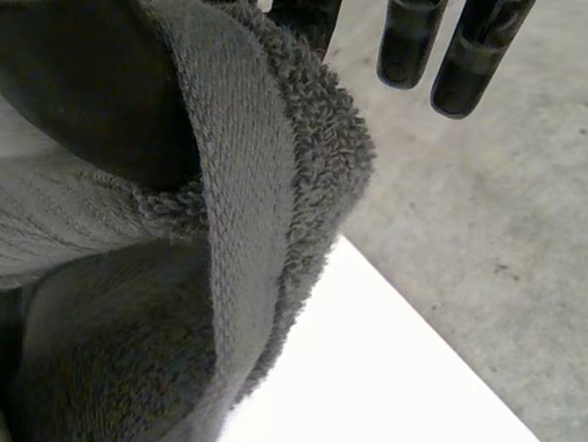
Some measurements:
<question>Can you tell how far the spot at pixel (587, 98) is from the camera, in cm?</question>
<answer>58.9</answer>
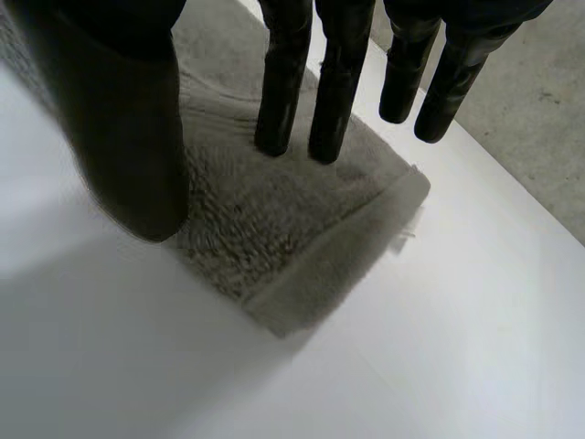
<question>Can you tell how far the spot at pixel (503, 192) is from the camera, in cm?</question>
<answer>52.3</answer>
